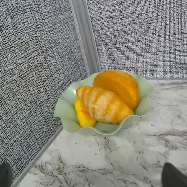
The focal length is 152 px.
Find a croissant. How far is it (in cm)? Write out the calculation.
Location: (103, 105)
Endpoints: (77, 96), (129, 115)
Span in pixels = sqrt((129 - 77)^2 + (115 - 96)^2) = 55 px
Real span ≈ 11.6 cm
Depth = focal length * real span / span in pixels = 152 * 11.6 / 55 = 32.1 cm
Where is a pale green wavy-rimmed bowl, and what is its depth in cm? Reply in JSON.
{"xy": [63, 107], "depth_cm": 34.1}
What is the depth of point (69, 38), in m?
0.54
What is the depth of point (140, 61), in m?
0.52
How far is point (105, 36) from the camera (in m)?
0.54
